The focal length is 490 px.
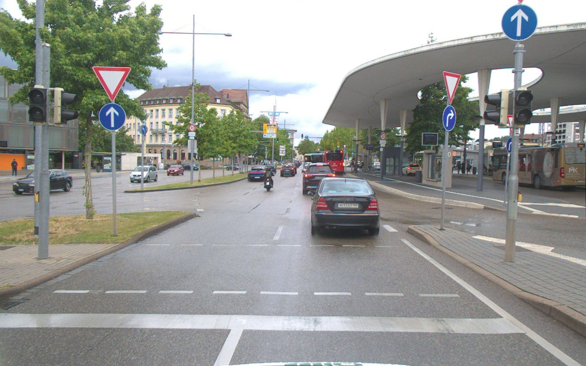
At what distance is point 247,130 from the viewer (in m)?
68.1

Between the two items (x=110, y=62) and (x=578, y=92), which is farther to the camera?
(x=578, y=92)

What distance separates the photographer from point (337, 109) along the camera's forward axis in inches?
2403

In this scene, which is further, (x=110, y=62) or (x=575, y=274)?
(x=110, y=62)

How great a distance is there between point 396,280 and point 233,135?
5577cm

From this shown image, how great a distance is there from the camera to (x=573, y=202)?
20.9 meters

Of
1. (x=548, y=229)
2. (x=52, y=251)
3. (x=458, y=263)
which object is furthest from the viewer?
(x=548, y=229)

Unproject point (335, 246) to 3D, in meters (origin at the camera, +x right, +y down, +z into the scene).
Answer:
(0.78, 1.31, 10.11)

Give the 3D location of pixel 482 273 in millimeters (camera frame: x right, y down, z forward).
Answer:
(2810, 1351, 7478)

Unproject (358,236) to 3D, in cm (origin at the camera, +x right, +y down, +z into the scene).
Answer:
(143, 126, 1153)

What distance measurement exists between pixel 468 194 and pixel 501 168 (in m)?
19.5

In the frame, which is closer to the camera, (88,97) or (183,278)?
(183,278)

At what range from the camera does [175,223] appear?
14.1 meters

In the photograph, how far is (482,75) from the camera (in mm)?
29964

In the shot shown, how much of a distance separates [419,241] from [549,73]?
2859cm

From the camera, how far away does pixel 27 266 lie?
753 centimetres

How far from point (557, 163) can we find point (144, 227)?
29.2 meters

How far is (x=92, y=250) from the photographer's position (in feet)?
30.1

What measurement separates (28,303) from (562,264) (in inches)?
302

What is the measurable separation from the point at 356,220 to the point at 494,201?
37.8 feet

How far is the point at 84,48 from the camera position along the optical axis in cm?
1282

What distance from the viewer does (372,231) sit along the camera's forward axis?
39.6 feet

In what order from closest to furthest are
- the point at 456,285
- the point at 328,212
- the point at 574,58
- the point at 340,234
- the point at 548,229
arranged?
1. the point at 456,285
2. the point at 328,212
3. the point at 340,234
4. the point at 548,229
5. the point at 574,58
